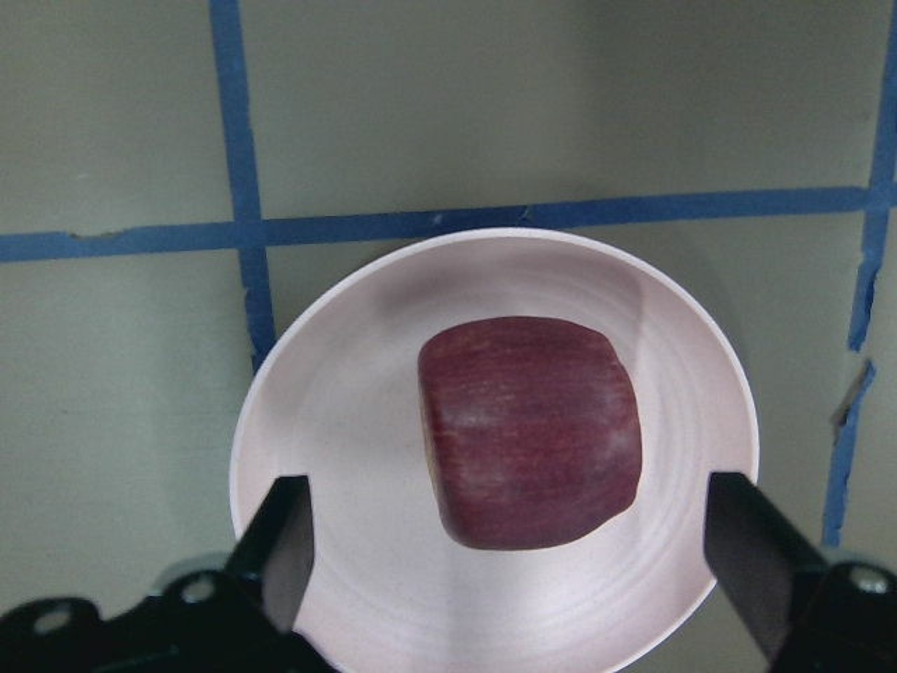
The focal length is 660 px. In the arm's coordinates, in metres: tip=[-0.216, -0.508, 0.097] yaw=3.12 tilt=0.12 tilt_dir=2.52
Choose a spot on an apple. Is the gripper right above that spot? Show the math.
Apple: at (529, 432)
Where the gripper would land: (494, 448)
Gap right in the picture ~ 0.010 m
Gap up in the picture ~ 0.004 m
Picture right, in the arm's axes = (cos(yaw), sin(yaw)) = (cos(3.12), sin(3.12)) = (-1.000, 0.022)
Picture up, in the arm's axes = (-sin(yaw), cos(yaw)) = (-0.022, -1.000)
Move = gap right * picture right + gap up * picture up = 0.010 * (-1.000, 0.022) + 0.004 * (-0.022, -1.000) = (-0.010, -0.004) m
Goal = tip + move = (-0.216, -0.508) + (-0.010, -0.004) = (-0.226, -0.512) m
Distance to move = sqrt((-0.010)**2 + (-0.004)**2) = 0.011 m
Lined up (within 0.02 m)? 0.011 < 0.02, so yes
